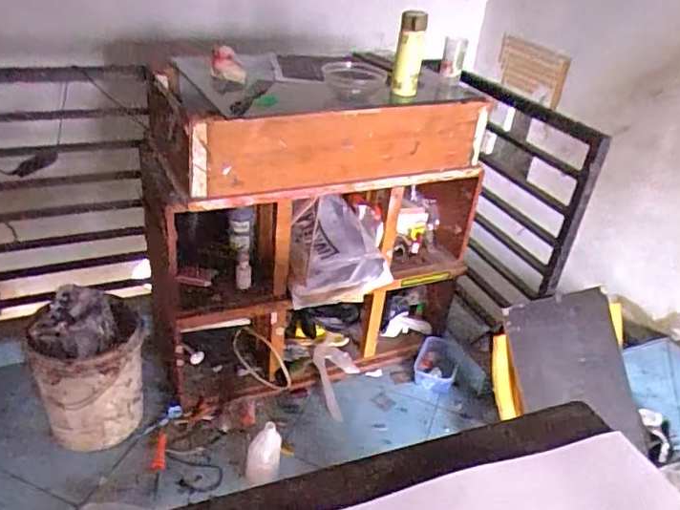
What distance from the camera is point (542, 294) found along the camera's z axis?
167.7 cm

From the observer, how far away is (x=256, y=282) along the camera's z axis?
5.574ft

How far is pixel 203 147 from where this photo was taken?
1.35m

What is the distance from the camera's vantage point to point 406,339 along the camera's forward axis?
2076 mm

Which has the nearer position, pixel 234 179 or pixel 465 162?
pixel 234 179

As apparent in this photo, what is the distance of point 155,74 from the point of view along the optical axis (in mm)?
1632

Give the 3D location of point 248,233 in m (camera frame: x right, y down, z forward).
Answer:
(-0.262, -0.062, 1.655)

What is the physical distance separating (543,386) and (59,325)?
1409 mm

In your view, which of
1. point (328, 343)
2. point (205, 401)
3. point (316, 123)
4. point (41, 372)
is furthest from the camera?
point (328, 343)

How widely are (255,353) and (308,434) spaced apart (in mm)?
315

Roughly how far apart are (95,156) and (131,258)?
0.36 metres

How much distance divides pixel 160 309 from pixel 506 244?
1.17 metres

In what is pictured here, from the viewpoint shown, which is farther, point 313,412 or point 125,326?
point 313,412

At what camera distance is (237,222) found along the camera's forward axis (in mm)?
1643

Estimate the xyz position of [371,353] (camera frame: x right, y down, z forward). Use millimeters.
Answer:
(107, 342, 2008)

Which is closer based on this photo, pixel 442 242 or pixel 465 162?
pixel 465 162

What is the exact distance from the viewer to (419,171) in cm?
162.2

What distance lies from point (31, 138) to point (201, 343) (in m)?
0.86

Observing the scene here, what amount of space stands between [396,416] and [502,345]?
0.45 metres

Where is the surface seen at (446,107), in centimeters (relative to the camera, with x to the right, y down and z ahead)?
(27.7, -38.5, 152.1)

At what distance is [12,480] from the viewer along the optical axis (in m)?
1.58

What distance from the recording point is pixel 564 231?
5.081 ft

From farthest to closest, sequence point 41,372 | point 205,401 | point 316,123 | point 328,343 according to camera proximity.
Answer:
point 328,343, point 205,401, point 41,372, point 316,123
